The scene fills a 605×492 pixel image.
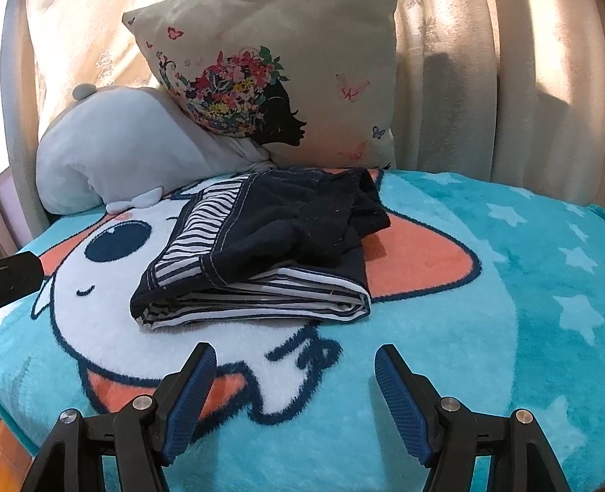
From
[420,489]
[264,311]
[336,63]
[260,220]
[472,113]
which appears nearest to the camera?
[420,489]

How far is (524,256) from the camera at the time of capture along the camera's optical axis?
0.204 meters

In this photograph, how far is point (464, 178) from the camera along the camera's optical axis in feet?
1.148

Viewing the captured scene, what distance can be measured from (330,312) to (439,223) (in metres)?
0.169

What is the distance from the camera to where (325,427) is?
10.8cm

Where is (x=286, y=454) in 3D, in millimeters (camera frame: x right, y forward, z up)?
(-7, 97, -92)

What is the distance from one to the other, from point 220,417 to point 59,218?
517 mm

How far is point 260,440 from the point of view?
0.103 metres

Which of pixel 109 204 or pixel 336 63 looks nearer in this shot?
pixel 336 63

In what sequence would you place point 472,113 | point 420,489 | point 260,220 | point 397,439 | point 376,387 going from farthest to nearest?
point 472,113, point 260,220, point 376,387, point 397,439, point 420,489

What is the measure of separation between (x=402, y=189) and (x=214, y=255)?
0.822 ft

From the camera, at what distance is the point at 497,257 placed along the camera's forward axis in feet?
0.674

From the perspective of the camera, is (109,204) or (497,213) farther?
(109,204)

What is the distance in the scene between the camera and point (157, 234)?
274 millimetres

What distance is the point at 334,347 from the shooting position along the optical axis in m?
0.144

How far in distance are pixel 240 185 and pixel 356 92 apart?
0.623 ft

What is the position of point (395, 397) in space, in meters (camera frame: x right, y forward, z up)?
(0.034, 0.084, -0.053)

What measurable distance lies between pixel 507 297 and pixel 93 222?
1.662 ft

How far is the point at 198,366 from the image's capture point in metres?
0.094

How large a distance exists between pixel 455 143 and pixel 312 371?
39.4 centimetres

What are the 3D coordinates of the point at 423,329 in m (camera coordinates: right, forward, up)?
(0.073, 0.149, -0.049)

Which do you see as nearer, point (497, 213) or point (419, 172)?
point (497, 213)

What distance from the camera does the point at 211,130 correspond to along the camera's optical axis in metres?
0.365
